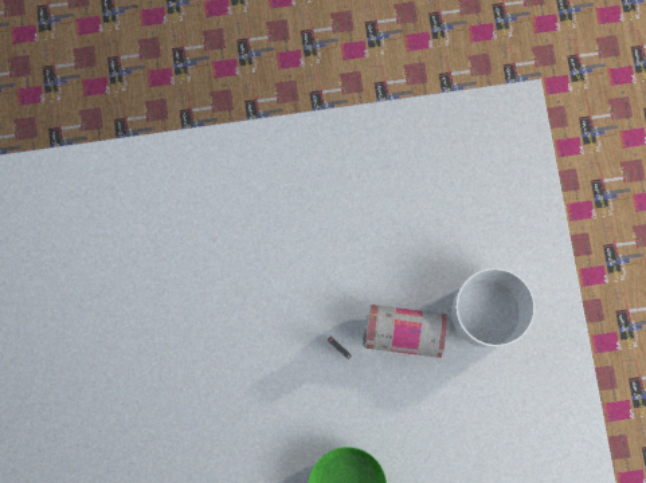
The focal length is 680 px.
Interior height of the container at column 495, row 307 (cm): 8
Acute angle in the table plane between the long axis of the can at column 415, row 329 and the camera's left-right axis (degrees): 8
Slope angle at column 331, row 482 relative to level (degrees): 0
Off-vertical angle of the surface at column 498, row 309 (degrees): 90
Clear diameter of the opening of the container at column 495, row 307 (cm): 11
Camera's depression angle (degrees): 77
